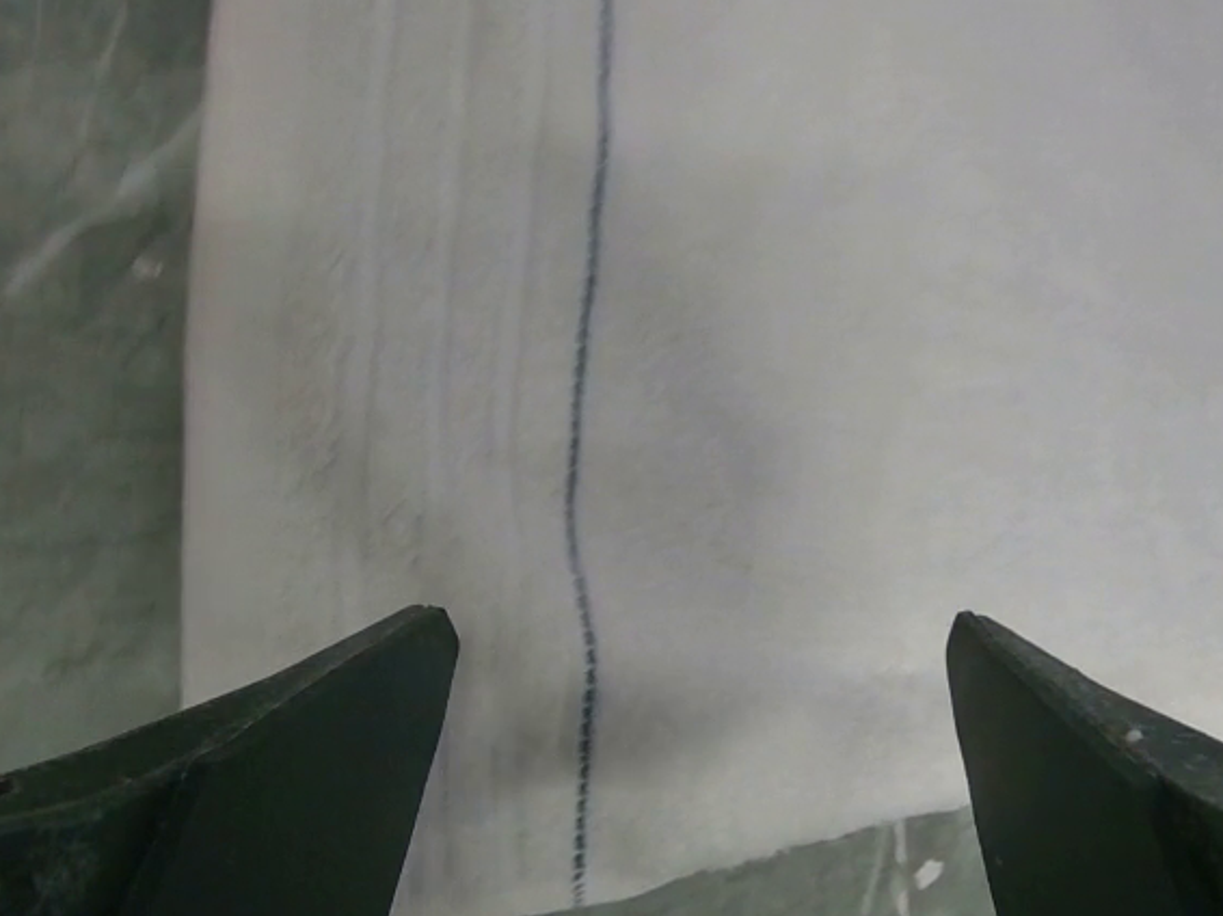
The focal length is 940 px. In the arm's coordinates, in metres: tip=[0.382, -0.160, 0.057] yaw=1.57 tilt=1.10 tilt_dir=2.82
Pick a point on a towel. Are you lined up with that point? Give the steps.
Towel: pixel (772, 325)
Where the gripper would land if lowered vertically: (579, 628)
Error right in the picture ≈ 0.044 m
Error up in the picture ≈ 0.071 m
Picture right, in the arm's axes = (cos(yaw), sin(yaw)) = (cos(1.57), sin(1.57)) = (0.001, 1.000)
Picture up, in the arm's axes = (-sin(yaw), cos(yaw)) = (-1.000, 0.001)
Move = error right × picture right + error up × picture up = 0.044 × (0.001, 1.000) + 0.071 × (-1.000, 0.001) = (-0.071, 0.044) m
Goal = tip + move = (0.382, -0.160) + (-0.071, 0.044) = (0.311, -0.116) m
Length of the move = √((-0.071)² + 0.044²) = 0.084 m
Lined up (within 0.02 m)? 0.084 ≥ 0.02, so no
